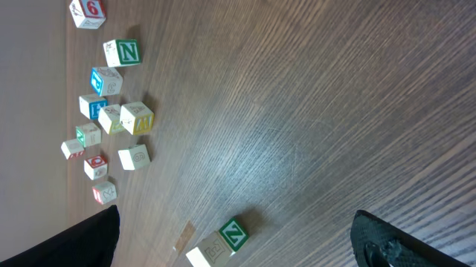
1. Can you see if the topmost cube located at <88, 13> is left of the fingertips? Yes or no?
yes
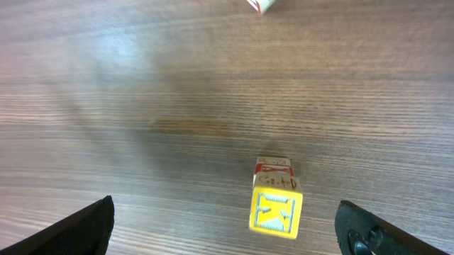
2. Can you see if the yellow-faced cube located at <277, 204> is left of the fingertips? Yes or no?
no
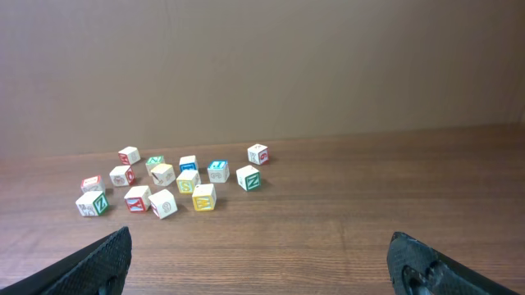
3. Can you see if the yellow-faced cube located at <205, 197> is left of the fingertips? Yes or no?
yes
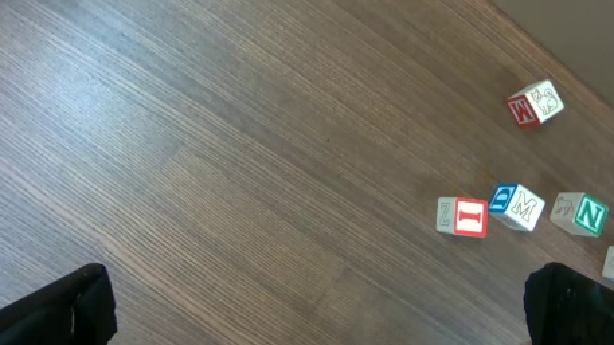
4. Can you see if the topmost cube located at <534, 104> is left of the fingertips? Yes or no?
no
